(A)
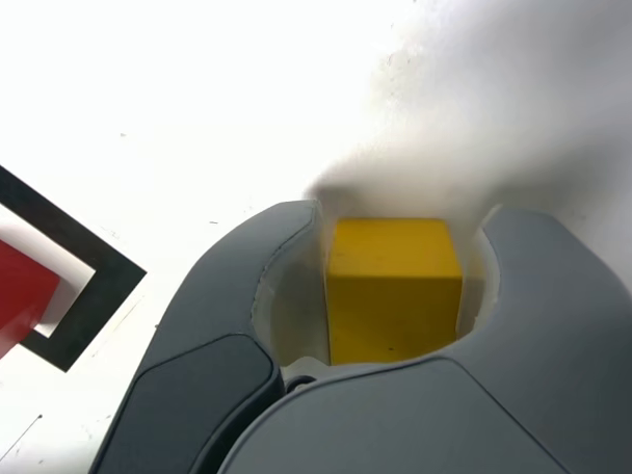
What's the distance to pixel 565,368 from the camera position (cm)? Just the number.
6.0

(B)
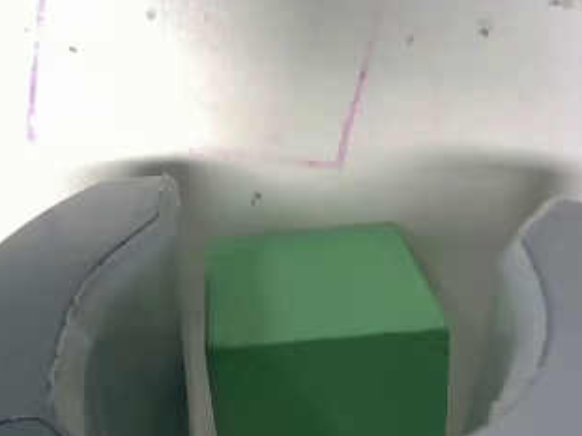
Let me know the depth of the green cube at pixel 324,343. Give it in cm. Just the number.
12.1

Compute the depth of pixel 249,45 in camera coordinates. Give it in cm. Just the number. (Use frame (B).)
13.8

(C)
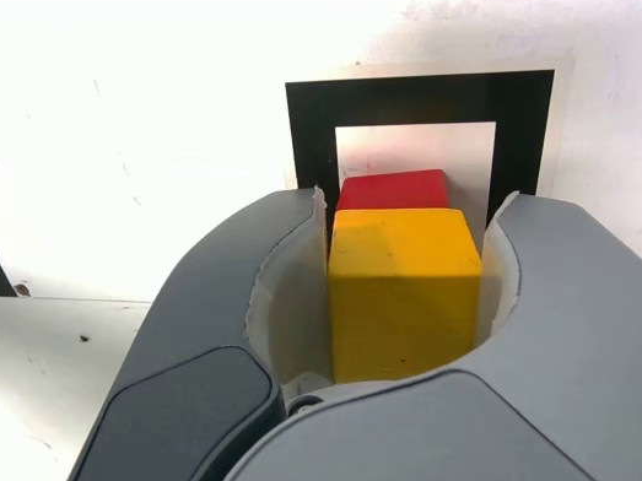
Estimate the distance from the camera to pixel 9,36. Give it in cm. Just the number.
19.0

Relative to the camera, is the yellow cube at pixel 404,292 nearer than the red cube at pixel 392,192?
Yes

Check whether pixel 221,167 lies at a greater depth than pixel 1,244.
No

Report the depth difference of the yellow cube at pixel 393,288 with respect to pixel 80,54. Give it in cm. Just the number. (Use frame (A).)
-2.2

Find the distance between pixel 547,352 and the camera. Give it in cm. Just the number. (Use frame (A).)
6.3

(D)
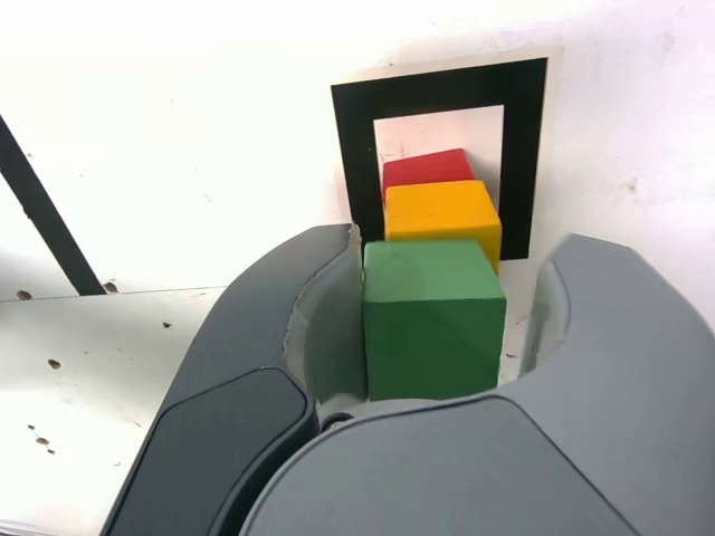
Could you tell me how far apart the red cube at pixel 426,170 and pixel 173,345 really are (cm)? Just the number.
21.7

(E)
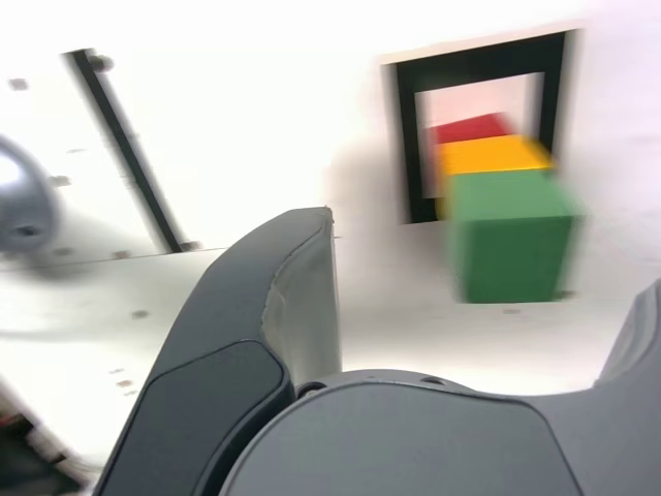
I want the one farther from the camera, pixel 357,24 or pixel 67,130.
pixel 67,130

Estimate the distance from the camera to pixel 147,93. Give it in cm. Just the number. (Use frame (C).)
19.4

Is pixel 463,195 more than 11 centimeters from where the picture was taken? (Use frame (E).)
Yes

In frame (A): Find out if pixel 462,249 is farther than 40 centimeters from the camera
No

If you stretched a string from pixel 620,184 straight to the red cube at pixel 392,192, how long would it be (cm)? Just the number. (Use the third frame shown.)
9.0

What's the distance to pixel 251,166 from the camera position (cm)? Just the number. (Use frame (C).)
20.4

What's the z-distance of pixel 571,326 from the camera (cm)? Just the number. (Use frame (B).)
8.1

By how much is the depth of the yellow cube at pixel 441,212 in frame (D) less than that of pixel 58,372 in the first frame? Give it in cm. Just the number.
6.1

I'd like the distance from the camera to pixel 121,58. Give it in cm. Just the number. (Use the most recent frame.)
24.1

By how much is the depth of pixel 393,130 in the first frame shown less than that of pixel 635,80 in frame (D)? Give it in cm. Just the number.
5.6

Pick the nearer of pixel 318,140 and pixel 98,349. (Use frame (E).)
pixel 318,140

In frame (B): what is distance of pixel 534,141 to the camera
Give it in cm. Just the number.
15.2

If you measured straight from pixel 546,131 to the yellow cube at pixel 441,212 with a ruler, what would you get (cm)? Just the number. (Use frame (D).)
8.7

